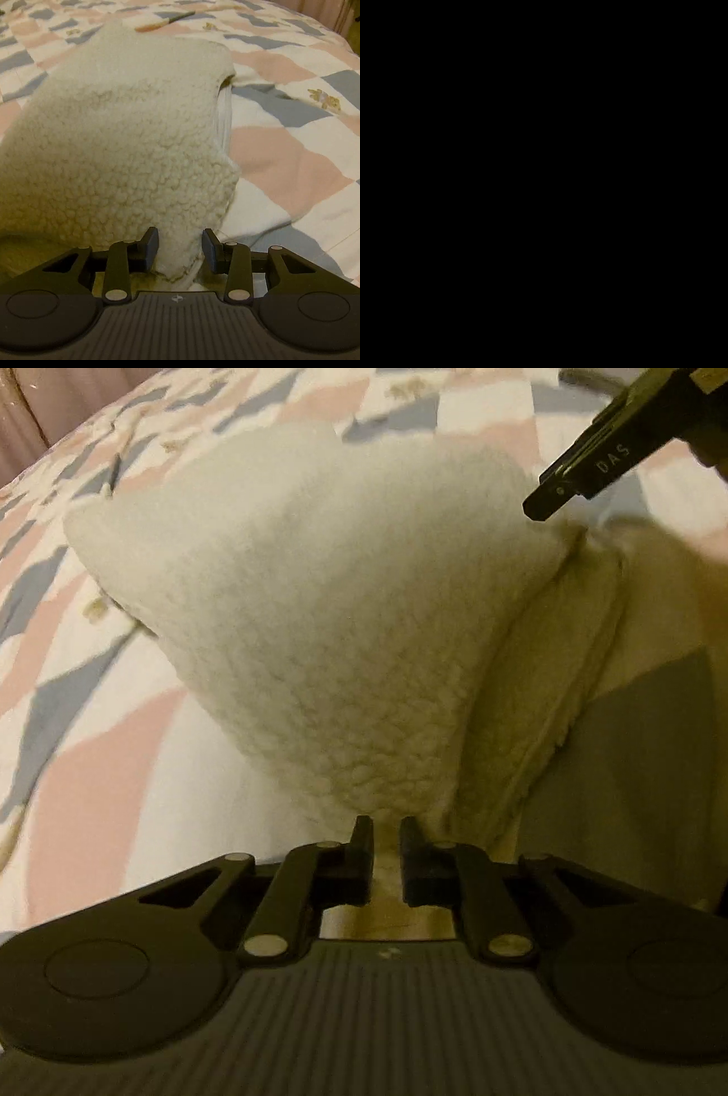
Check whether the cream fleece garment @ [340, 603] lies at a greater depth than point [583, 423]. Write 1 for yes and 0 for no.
0
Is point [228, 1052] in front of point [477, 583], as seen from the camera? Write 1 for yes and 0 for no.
1
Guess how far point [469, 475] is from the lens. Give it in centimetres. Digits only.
27.0
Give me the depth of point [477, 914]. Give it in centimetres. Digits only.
6.9
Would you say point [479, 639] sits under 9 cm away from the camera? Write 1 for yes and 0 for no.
0
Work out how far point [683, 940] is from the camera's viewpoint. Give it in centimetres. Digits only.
4.8
